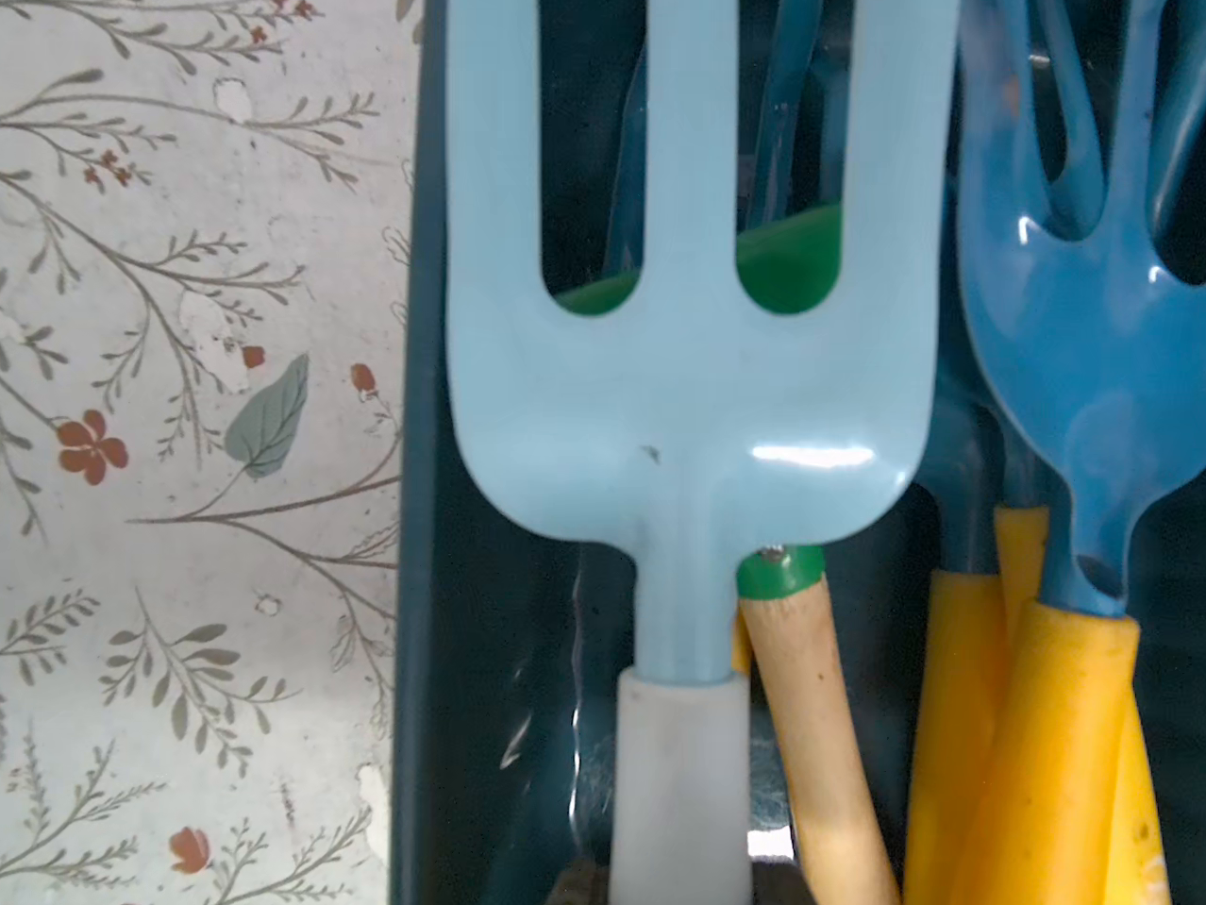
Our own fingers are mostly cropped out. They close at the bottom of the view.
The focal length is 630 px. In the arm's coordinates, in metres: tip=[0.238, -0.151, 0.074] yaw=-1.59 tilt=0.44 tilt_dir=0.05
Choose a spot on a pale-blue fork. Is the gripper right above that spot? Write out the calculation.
Pale-blue fork: at (687, 393)
Where the gripper would land: (696, 900)
Error right in the picture ~ 0.000 m
Error up in the picture ~ 0.069 m
Picture right, in the arm's axes = (cos(yaw), sin(yaw)) = (cos(-1.59), sin(-1.59)) = (-0.019, -1.000)
Picture up, in the arm's axes = (-sin(yaw), cos(yaw)) = (1.000, -0.019)
Move = error right * picture right + error up * picture up = 0.000 * (-0.019, -1.000) + 0.069 * (1.000, -0.019) = (0.069, -0.001) m
Goal = tip + move = (0.238, -0.151) + (0.069, -0.001) = (0.307, -0.152) m
Length of the move = sqrt(0.069**2 + (-0.001)**2) = 0.069 m
Lined up (within 0.02 m)? 0.069 >= 0.02, so no
